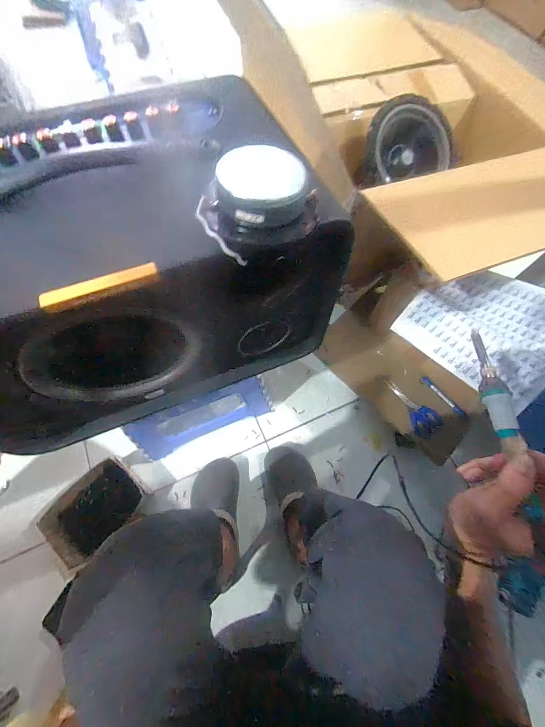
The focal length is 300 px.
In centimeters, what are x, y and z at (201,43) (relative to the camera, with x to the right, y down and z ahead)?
(-27.3, -123.4, 115.3)

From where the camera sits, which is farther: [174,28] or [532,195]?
[174,28]

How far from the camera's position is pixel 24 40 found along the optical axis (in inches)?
53.66

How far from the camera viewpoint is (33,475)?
740 millimetres

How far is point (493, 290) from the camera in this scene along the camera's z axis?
58.9cm

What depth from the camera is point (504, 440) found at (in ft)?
0.870

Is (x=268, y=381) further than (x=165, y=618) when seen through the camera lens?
Yes

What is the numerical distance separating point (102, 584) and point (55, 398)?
0.419 m

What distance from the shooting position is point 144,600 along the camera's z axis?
568mm

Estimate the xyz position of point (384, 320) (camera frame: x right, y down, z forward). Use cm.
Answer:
(26.3, -10.1, 70.0)

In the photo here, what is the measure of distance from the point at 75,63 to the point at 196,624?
229.3 cm

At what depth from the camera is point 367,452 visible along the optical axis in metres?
0.713

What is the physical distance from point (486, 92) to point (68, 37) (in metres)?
1.905

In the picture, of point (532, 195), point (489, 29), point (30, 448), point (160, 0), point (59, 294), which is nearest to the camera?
point (59, 294)

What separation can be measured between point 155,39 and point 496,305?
1.594 metres

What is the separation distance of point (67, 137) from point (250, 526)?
2.335 ft

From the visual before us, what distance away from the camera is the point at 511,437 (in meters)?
0.260

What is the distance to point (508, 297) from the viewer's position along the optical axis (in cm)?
57.9

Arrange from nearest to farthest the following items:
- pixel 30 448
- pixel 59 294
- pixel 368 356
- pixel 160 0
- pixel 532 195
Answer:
pixel 59 294, pixel 30 448, pixel 532 195, pixel 368 356, pixel 160 0

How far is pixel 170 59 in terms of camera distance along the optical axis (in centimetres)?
120.4

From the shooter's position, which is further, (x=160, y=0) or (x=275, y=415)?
(x=160, y=0)

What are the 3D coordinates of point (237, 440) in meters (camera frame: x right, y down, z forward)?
(-0.088, 0.192, 0.747)

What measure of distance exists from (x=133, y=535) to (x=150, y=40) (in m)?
1.745
